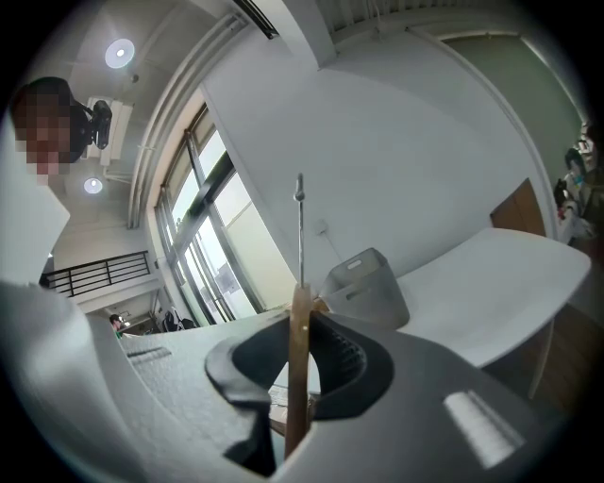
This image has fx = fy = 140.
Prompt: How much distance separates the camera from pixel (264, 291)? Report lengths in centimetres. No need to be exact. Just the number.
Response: 176

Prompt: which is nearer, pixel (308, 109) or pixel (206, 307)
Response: pixel (308, 109)

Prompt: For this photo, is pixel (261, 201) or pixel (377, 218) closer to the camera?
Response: pixel (377, 218)

